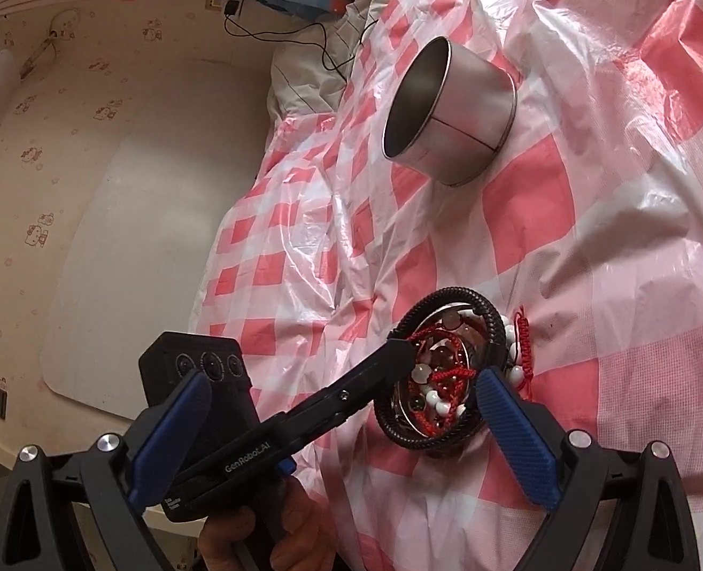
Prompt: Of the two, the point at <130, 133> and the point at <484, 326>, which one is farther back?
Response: point at <130, 133>

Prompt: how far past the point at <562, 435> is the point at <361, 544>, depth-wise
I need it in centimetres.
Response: 11.2

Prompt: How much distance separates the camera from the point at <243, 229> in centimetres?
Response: 60.4

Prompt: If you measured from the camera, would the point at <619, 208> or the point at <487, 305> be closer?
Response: point at <619, 208>

